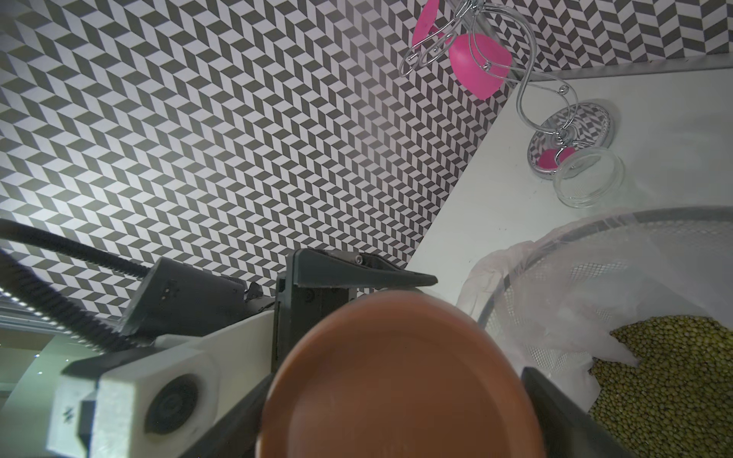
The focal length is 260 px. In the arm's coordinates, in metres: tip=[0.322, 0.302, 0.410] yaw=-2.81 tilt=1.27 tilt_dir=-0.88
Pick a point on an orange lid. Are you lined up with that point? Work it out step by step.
Orange lid: at (396, 376)
Going straight down, the gripper lands at: (395, 386)
Gap right in the picture: about 0.017 m
Gap up in the picture: about 0.000 m
Picture right, in the arm's axes = (cos(yaw), sin(yaw)) = (cos(-2.81), sin(-2.81)) = (-0.946, -0.326)
Picture up, in the arm's axes = (-sin(yaw), cos(yaw)) = (0.326, -0.946)
Move = gap right * picture right + gap up * picture up = 0.017 * (-0.946, -0.326) + 0.000 * (0.326, -0.946) = (-0.016, -0.006) m
Target = tip + move = (0.322, 0.302) + (-0.016, -0.006) = (0.306, 0.296) m
Distance to move = sqrt((-0.016)^2 + (-0.006)^2) = 0.017 m
Lined up (within 0.02 m)? 0.017 < 0.02, so yes
